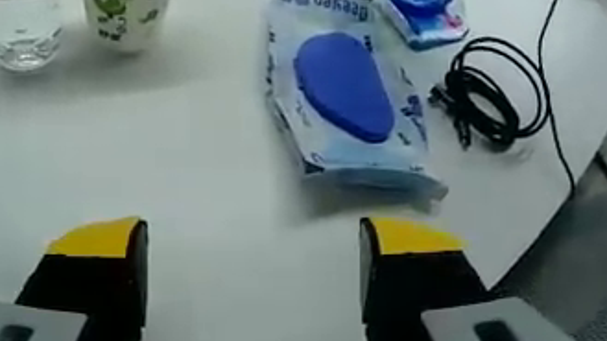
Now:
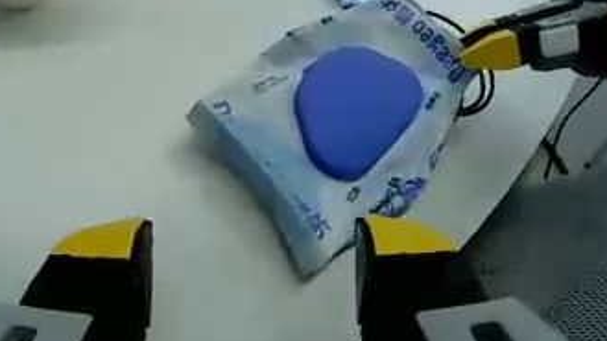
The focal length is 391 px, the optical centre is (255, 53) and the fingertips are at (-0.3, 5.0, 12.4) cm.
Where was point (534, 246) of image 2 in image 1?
[575, 265]
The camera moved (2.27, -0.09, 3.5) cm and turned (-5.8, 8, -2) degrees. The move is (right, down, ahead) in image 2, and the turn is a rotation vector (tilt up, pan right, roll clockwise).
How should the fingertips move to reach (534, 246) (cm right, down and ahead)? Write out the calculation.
Same point in image 1: (575, 265)
Lens distortion: too large to triangulate
Estimated depth: about 21.7 cm
Right of the camera: about 21.6 cm
Down from the camera: about 15.0 cm
From the fingertips = (right, down, depth) - fingertips = (21.6, 15.0, 21.7) - (-0.3, 5.0, 12.4) = (21.9, 10.0, 9.3) cm
Between the fingers? no
